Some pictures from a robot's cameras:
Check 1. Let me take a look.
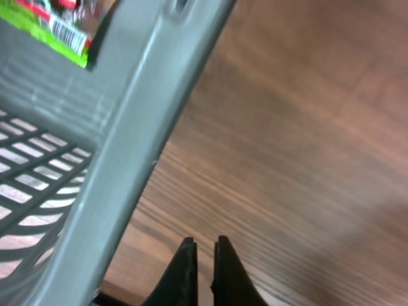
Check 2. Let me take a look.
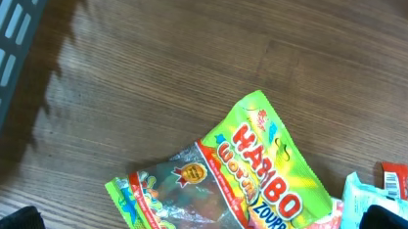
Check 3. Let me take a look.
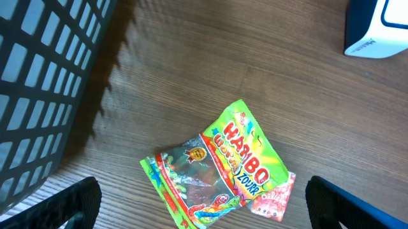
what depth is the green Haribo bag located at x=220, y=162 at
Approximately 11.2 in
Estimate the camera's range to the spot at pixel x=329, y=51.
Approximately 14.0 in
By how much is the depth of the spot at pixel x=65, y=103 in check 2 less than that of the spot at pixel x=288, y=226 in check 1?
2.6 in
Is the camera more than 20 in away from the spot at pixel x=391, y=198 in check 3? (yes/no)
No
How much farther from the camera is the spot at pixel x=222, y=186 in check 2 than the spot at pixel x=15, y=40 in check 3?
5.8 in
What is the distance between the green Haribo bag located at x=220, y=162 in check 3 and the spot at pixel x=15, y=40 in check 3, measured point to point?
Approximately 9.4 in
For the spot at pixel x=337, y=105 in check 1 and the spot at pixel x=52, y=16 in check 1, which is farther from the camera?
The spot at pixel x=337, y=105 in check 1
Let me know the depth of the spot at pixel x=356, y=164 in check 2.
Approximately 13.6 in
